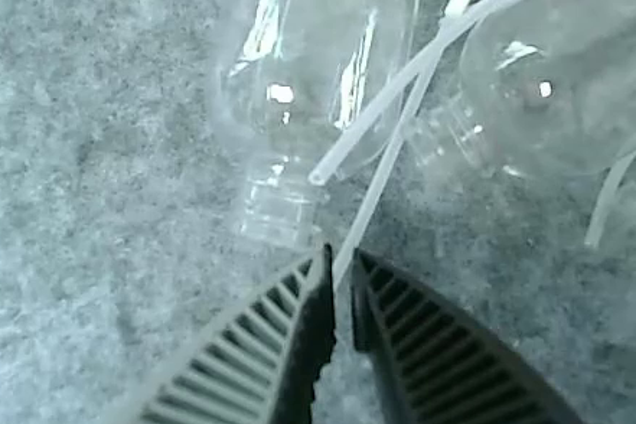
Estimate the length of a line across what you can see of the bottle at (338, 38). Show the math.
True size ≈ 5.1 cm
Edge pixels: (225, 12), (406, 55)
Size in pixels = sqrt((406 - 225)^2 + (55 - 12)^2) = 186 px
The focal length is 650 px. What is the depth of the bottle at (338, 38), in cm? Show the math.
Distance from the camera = focal length * true size / size in pixels = 650 * 5.1 / 186 = 17.8 cm
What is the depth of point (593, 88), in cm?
16.5
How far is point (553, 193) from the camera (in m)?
0.159
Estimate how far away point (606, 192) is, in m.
0.158
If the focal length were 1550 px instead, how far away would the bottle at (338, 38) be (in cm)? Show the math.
Distance from the camera = focal length * true size / size in pixels = 1550 * 5.1 / 186 = 42.5 cm
